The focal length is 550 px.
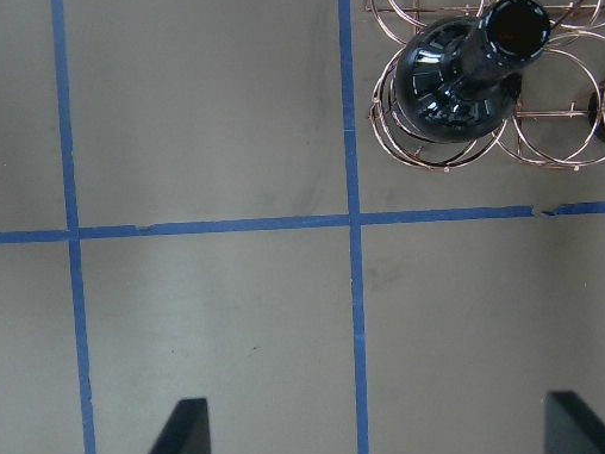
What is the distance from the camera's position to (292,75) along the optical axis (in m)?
0.464

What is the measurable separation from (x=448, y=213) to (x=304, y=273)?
0.443ft

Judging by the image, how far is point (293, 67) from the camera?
46.3cm

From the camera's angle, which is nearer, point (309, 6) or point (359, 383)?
point (309, 6)

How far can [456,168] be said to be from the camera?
1.520 feet

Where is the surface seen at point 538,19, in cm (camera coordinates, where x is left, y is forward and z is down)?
(-9.3, 20.9, -8.2)

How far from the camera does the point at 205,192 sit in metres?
0.480

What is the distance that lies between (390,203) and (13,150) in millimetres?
327

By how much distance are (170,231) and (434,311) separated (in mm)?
239

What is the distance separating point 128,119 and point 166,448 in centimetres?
39.9

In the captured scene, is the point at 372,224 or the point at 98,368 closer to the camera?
the point at 372,224

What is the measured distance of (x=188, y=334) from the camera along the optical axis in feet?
1.627

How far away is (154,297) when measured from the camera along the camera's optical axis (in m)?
0.494

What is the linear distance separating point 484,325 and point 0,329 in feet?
1.396

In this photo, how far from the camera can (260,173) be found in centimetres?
47.5

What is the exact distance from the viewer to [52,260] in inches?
19.52

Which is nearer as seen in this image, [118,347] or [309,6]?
[309,6]

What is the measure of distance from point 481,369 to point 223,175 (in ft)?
0.928

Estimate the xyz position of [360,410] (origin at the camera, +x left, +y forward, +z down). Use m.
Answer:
(-0.051, 0.494, 0.162)

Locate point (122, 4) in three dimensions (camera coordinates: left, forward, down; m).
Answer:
(0.152, 0.466, -0.188)

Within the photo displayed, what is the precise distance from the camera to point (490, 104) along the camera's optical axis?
290mm
